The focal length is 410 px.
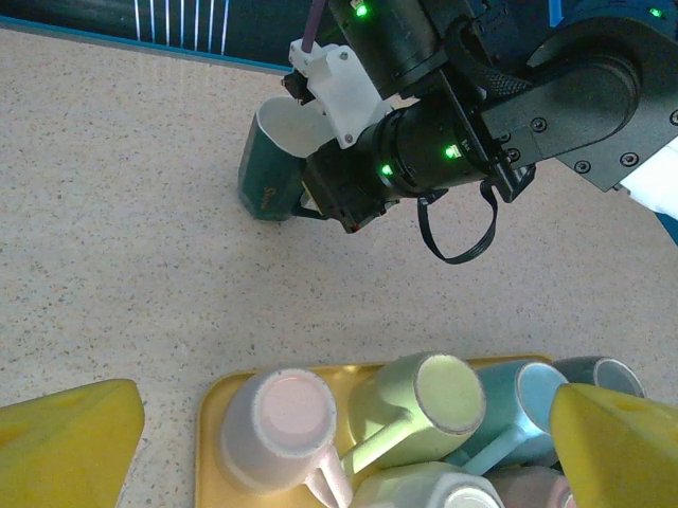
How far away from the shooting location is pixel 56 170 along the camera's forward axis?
1.314 feet

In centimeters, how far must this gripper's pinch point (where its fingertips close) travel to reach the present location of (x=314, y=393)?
17.1

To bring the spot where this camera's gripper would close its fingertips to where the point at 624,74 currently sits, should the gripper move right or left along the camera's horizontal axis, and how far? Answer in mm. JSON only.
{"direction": "right", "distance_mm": 104}

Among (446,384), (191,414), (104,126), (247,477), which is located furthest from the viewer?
(104,126)

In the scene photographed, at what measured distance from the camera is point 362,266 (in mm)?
454

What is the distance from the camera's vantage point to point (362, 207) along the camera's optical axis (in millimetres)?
302

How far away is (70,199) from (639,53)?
1.436ft

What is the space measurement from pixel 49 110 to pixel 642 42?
1.691 feet

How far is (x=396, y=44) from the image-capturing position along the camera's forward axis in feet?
0.66

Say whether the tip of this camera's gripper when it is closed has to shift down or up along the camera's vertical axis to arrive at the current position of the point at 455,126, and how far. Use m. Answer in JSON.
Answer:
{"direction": "up", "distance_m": 0.099}

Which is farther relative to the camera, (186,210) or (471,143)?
(186,210)

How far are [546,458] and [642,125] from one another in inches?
11.07

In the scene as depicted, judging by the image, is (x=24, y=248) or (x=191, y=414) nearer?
(x=191, y=414)

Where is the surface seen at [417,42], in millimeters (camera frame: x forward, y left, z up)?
(199, -38, 102)

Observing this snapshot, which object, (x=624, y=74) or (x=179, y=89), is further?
(x=179, y=89)

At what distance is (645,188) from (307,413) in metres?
0.21

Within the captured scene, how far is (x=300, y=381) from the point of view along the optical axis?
0.26m

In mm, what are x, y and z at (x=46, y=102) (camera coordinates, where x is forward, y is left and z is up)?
(441, 317, 164)

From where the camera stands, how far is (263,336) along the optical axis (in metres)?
0.38

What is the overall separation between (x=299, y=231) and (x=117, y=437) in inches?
14.69

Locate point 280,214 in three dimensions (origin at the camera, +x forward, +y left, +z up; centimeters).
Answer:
(39.9, 5.7, 3.8)

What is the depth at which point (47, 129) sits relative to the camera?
1.386 feet

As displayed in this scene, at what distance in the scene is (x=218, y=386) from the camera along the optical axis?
1.095 feet

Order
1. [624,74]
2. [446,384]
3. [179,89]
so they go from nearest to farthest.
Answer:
[624,74] → [446,384] → [179,89]

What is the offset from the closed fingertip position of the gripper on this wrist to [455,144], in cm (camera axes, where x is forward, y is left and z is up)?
(12.1, -5.9, 9.1)

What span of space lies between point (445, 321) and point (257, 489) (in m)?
0.26

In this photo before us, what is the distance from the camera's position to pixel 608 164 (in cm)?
17.8
